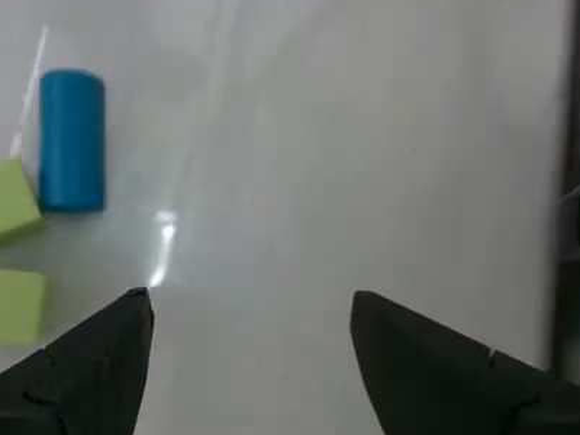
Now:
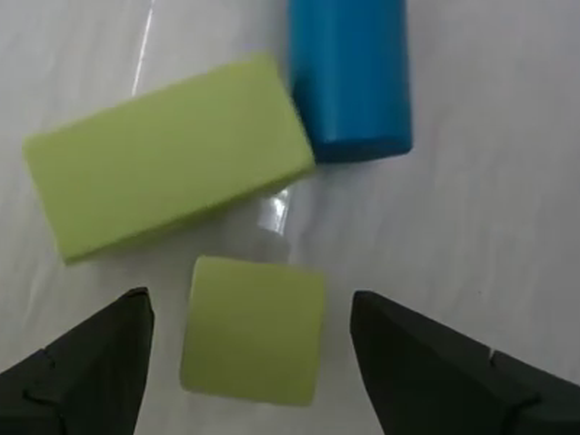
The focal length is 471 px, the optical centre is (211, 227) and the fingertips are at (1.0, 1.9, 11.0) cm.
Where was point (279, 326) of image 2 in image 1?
[19, 302]
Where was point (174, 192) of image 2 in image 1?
out of view
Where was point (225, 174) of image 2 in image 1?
out of view
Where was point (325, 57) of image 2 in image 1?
[54, 157]
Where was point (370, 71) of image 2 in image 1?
[78, 167]
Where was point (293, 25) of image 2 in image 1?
[41, 138]
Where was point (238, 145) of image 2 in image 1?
out of view
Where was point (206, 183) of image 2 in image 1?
out of view
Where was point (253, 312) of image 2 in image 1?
[5, 295]
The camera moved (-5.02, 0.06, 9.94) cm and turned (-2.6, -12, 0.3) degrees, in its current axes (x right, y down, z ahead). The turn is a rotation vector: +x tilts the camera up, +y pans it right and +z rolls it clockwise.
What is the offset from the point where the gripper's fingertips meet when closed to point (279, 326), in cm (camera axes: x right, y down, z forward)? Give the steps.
In image 1: (19, 302)
Lens distortion: small
Without the rotation = (19, 302) rotated by (2.6, 12, -0.3) degrees = (128, 277)
Disparity in x = 128 − 279 = -151 px
Pixels from centre = 128 − 211 = -83 px
Depth = (focal length × move right − pixels from centre × move ahead) / disparity = (471 × (-5.02) − (-83) × 9.94) / (-151) = (-2364.42 − (-825.02)) / (-151) = -1539.4 / (-151) = 10.2 cm
Right of the camera = (x − centre x) × depth / focal length = (279 − 211) × 10.2 / 471 = 1.5 cm
Down from the camera = (y − centre y) × depth / focal length = (326 − 227) × 10.2 / 471 = 2.1 cm
Offset = (right, down, depth) − fingertips = (1.5, 2.1, 10.2) − (1.0, 1.9, 11.0) = (0.5, 0.2, -0.8) cm
Would the fingertips close on that exact spot? yes
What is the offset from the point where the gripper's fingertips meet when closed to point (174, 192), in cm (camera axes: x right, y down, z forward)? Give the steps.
In image 1: out of view, so can't triangulate
Estimated depth ≈ 10.2 cm
Right of the camera = (x − centre x) × depth / focal length = (174 − 211) × 10.2 / 471 = -0.8 cm
Down from the camera = (y − centre y) × depth / focal length = (192 − 227) × 10.2 / 471 = -0.8 cm
Offset = (right, down, depth) − fingertips = (-0.8, -0.8, 10.2) − (1.0, 1.9, 11.0) = (-1.8, -2.7, -0.8) cm
Would the fingertips close on that exact spot? no
